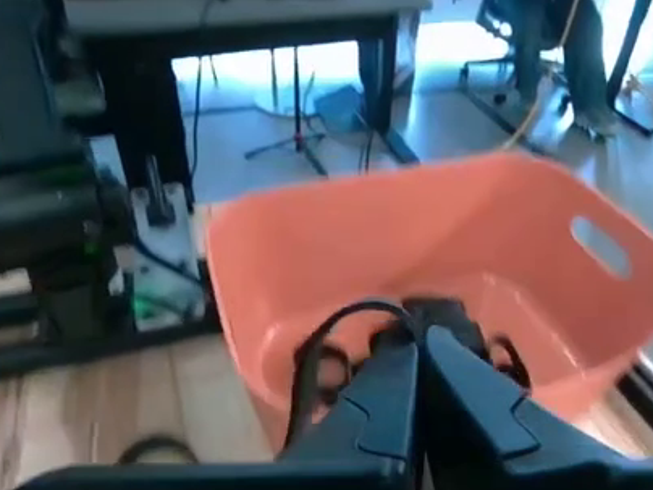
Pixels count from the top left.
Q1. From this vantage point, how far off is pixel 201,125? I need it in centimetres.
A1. 256.9 cm

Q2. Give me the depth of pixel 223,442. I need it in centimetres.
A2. 34.5 cm

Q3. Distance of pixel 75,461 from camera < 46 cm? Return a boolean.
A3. true

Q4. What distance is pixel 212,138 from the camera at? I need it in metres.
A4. 2.469 m

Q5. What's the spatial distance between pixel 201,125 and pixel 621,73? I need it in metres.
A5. 2.183 m

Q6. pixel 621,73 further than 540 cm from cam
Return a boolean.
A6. false

